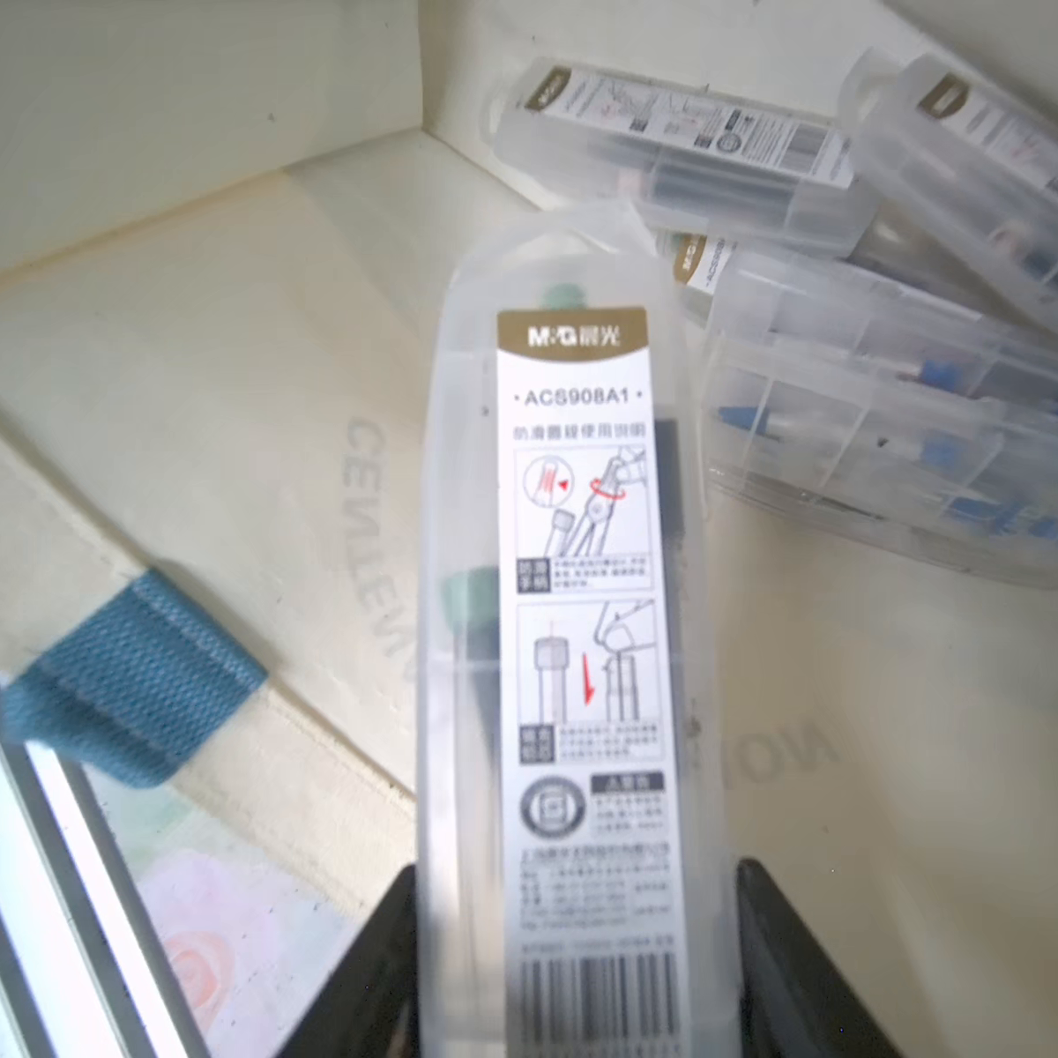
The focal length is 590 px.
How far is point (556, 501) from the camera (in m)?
0.081
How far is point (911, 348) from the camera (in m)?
0.183
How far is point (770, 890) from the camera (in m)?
0.072
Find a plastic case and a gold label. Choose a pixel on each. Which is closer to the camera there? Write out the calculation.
Plastic case: at (726, 167), depth ~ 19.5 cm
Gold label: at (573, 336), depth ~ 8.7 cm
Comparison: 8.7 < 19.5
Answer: gold label
